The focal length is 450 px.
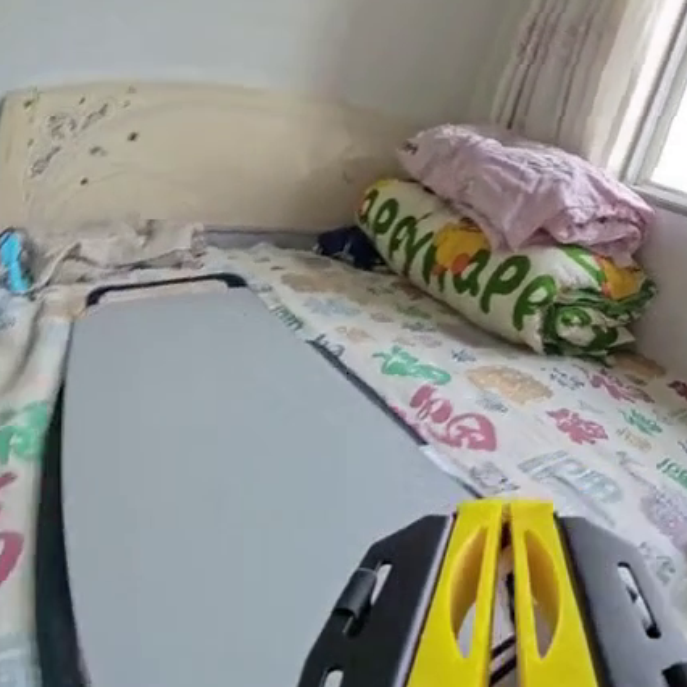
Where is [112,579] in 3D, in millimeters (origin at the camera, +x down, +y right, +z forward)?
(240, -289, 465)

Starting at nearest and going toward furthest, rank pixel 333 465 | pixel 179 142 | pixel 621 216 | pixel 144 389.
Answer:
pixel 333 465
pixel 144 389
pixel 621 216
pixel 179 142

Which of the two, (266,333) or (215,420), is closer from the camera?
(215,420)

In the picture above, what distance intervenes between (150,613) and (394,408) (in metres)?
0.60

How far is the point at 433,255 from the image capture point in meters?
1.77

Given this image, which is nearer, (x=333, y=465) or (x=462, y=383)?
(x=333, y=465)

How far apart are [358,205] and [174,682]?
7.009 ft

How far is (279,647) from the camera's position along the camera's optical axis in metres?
0.40

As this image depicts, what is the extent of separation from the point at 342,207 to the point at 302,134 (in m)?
0.45

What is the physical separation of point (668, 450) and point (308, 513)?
967mm

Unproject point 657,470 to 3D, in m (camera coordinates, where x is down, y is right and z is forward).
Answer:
(0.260, 0.712, 0.835)

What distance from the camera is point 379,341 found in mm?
1315

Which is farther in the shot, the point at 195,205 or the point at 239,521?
the point at 195,205

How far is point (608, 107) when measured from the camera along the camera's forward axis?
1.77 m

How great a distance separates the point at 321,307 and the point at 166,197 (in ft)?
3.78

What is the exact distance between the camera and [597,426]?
99.5 cm

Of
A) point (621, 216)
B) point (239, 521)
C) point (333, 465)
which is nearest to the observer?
point (239, 521)

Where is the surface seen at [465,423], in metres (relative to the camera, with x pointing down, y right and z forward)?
(0.160, 0.247, 0.902)

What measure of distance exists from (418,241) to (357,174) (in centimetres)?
86.9

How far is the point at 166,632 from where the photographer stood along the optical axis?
1.330 ft

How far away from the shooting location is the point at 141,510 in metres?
0.58

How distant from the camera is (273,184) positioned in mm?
2355

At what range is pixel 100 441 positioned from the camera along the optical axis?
2.367ft
